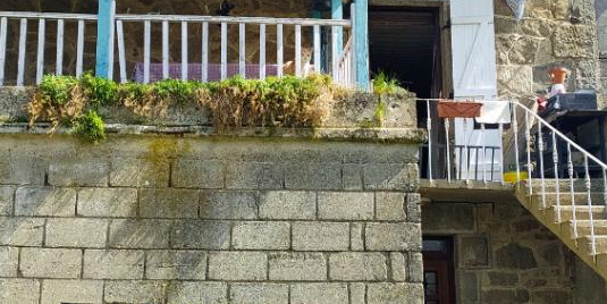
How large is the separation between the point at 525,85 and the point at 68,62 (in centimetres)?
528

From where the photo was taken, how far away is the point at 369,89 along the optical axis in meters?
5.67

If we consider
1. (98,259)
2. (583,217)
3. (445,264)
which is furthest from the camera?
(445,264)

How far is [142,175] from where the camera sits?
519cm

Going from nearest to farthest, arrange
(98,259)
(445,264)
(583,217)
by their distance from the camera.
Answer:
(98,259), (583,217), (445,264)

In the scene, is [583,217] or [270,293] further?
[583,217]

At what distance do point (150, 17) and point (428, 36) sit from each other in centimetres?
655

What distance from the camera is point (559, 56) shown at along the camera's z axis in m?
9.68

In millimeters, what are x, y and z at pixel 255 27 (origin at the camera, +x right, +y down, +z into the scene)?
(-514, -1339, 8561)

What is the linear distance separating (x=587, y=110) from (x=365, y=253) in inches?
169

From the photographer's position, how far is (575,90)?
9.54 metres

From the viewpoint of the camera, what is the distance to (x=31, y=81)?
8155 millimetres

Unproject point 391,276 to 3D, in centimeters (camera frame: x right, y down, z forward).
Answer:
(58, 81, 522)

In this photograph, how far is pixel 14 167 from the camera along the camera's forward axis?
5.14 meters

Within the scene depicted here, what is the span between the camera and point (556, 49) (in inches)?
382

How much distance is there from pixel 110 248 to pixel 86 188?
43 centimetres

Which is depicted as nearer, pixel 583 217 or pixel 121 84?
pixel 121 84

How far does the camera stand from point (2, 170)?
5.12 meters

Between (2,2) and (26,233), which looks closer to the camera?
(26,233)

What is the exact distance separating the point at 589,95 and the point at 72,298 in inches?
233

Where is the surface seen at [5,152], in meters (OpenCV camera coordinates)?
(-1.95, 0.00, 5.15)

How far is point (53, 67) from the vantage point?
8.16m

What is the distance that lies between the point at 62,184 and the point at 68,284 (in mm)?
648
